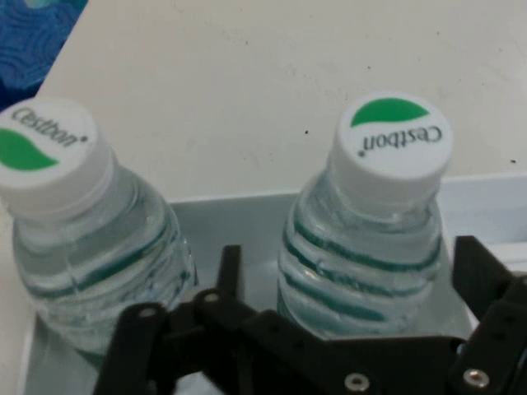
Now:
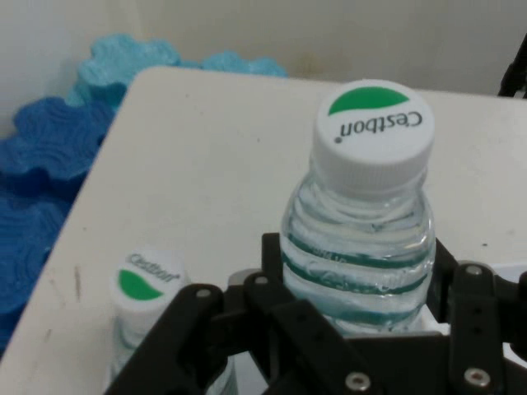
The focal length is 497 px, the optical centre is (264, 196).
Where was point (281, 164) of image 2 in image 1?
[273, 70]
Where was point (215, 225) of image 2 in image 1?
[193, 138]
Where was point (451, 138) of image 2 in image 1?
[475, 42]
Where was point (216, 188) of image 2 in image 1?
[196, 96]
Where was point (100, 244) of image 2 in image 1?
hidden
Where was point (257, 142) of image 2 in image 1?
[245, 46]
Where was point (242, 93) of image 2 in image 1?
out of view
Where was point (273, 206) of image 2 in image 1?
[262, 118]
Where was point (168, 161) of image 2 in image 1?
[140, 66]
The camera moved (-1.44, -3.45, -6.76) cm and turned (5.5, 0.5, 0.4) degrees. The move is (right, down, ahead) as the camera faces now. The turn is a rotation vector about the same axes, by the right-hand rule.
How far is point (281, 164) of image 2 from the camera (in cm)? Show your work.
Same point in image 1: (273, 70)
Lens distortion: small
Without the rotation = (273, 70) rotated by (-5.5, -0.5, -0.4) degrees = (268, 120)
Parallax in y = 120 − 164 = -44 px
Pixels from centre = 120 − 196 = -76 px
Depth = (focal length × move down − pixels from centre × move ahead) / parallax = (497 × (-3.45) − (-76) × (-6.76)) / (-44) = (-1714.65 − 513.76) / (-44) = -2228.41 / (-44) = 50.6 cm
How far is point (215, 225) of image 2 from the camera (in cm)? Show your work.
Same point in image 1: (193, 138)
Lens distortion: small
Without the rotation = (193, 138) rotated by (-5.5, -0.5, -0.4) degrees = (189, 186)
Parallax in y = 186 − 225 = -39 px
Pixels from centre = 186 − 196 = -10 px
Depth = (focal length × move down − pixels from centre × move ahead) / parallax = (497 × (-3.45) − (-10) × (-6.76)) / (-39) = (-1714.65 − 67.6) / (-39) = -1782.25 / (-39) = 45.7 cm
